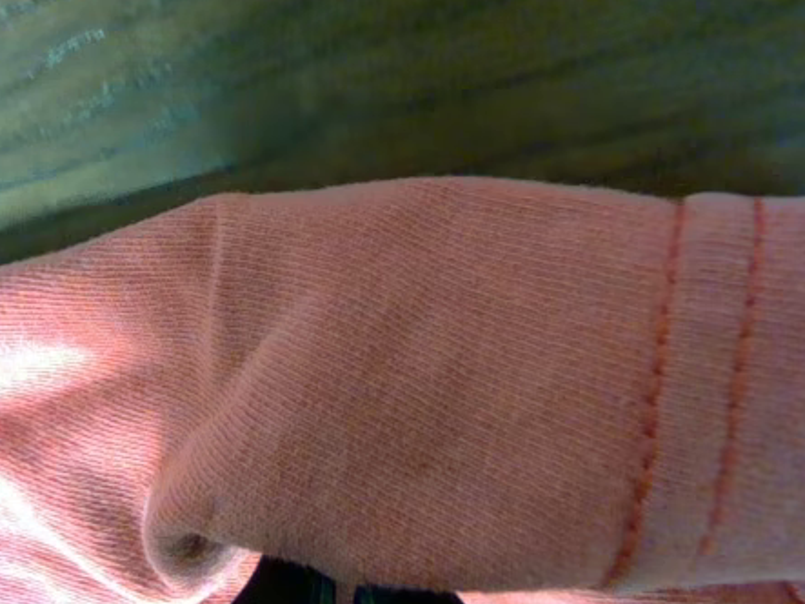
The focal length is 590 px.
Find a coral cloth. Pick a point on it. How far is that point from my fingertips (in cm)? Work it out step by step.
Where the fingertips would meet: pixel (340, 514), depth ≈ 9.5 cm
Coral cloth: pixel (558, 393), depth ≈ 6.8 cm
Ahead = object depth − fingertip depth = 6.8 − 9.5 = -2.7 cm
Right of the fingertips ≈ 2.5 cm
Down from the fingertips ≈ -2.4 cm
Distance = √(ahead² + right² + down²) = √((-2.7)² + 2.5² + (-2.4)²) = 4.4 cm
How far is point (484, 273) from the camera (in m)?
0.07
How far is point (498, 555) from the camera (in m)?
0.07
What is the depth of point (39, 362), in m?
0.09
